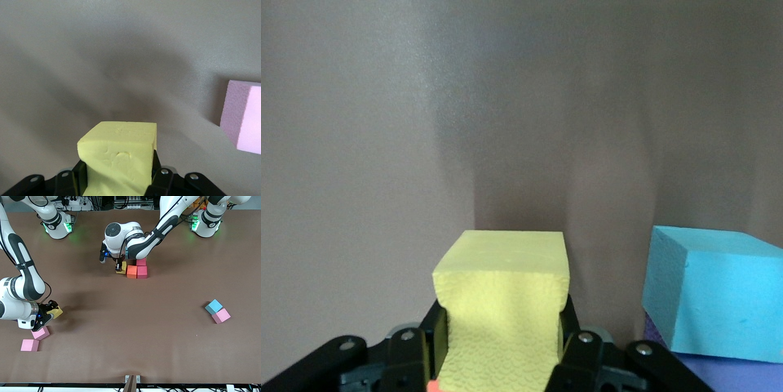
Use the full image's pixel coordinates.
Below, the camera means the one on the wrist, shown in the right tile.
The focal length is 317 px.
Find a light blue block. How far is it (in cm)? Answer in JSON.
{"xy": [713, 295], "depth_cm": 16.5}
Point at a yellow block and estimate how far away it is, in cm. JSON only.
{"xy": [503, 303], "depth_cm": 13.9}
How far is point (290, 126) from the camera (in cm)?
20.0
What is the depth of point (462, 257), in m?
0.151
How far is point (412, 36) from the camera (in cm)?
19.4
